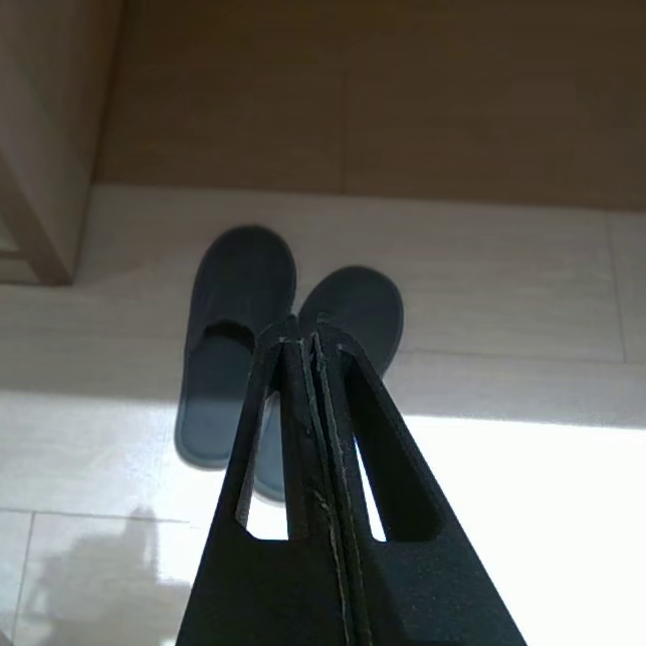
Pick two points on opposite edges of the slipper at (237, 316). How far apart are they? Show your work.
Physical size ≈ 26.7 cm
Opposite edges: (200, 466), (260, 227)
Size in the image = √((260 - 200)² + (466 - 227)²) = 246 px
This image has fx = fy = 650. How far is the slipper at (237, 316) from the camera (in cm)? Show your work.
Depth = focal length × physical size / size in the image = 650 × 26.7 / 246 = 70.5 cm
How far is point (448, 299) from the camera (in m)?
0.722
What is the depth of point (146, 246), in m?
0.743
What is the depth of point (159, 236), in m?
0.746
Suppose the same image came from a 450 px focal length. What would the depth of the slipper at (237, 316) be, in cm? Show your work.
Depth = focal length × physical size / size in the image = 450 × 26.7 / 246 = 48.8 cm
